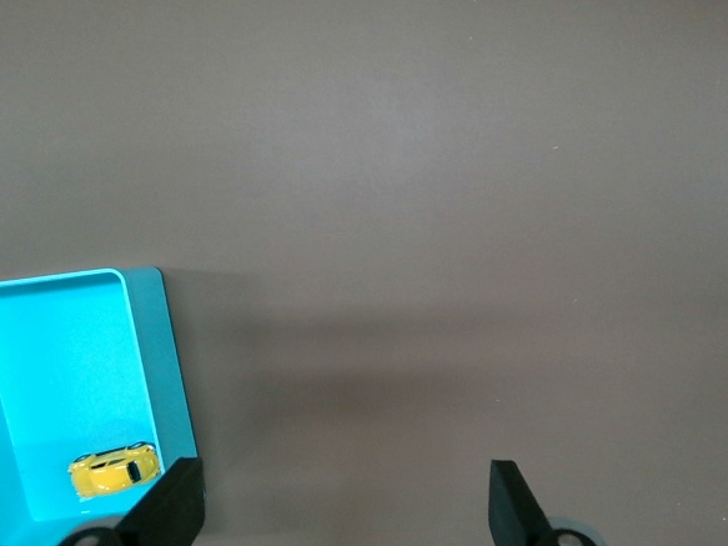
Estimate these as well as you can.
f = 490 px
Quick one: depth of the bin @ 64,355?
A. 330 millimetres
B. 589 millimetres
B.

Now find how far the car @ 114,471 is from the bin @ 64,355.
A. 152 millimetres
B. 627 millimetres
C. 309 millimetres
A.

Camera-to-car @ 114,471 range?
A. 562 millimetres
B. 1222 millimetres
A.

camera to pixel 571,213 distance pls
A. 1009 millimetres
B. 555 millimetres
B.

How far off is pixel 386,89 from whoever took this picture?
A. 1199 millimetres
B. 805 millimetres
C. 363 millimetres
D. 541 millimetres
D.

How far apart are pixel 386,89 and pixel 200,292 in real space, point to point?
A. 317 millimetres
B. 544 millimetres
A.

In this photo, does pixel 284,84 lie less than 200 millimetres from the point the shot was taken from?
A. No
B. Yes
A.

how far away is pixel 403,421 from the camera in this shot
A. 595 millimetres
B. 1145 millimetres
A.

